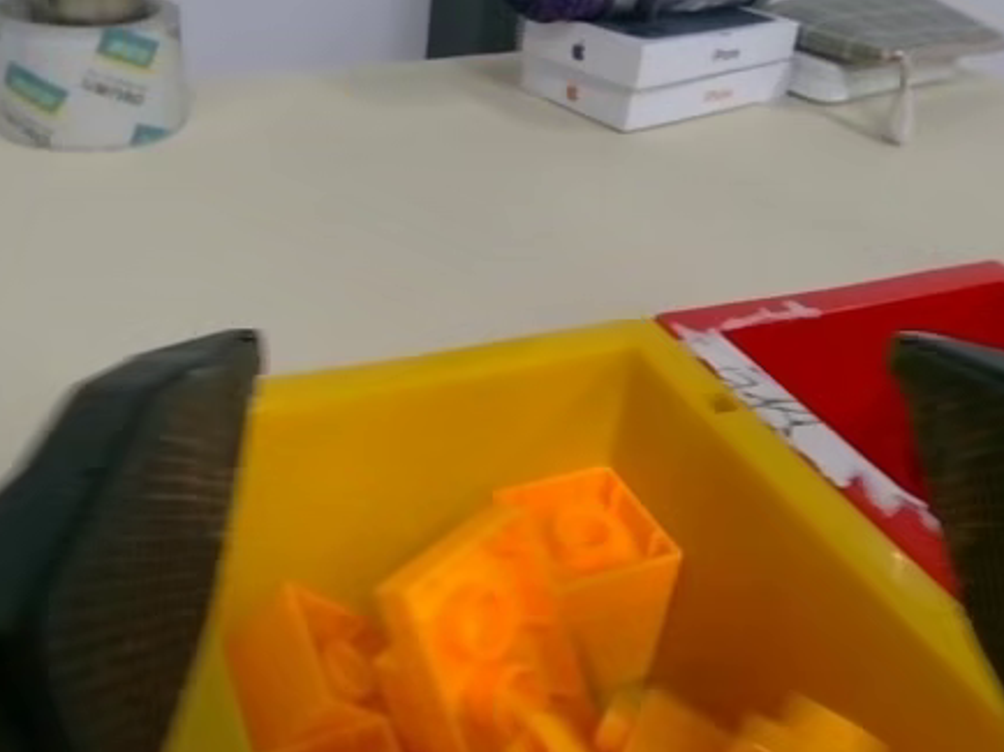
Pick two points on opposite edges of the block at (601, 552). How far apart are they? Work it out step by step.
Actual span ≈ 4.2 cm
Endpoints: (562, 476), (653, 653)
Span in pixels = √((653 − 562)² + (653 − 476)²) = 199 px
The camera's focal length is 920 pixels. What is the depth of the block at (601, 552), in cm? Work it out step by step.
Depth = focal length × actual span / span in pixels = 920 × 4.2 / 199 = 19.4 cm
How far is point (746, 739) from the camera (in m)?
0.150
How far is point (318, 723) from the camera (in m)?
0.165
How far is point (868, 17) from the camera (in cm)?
67.4
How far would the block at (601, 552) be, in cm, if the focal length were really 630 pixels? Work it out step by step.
Depth = focal length × actual span / span in pixels = 630 × 4.2 / 199 = 13.3 cm
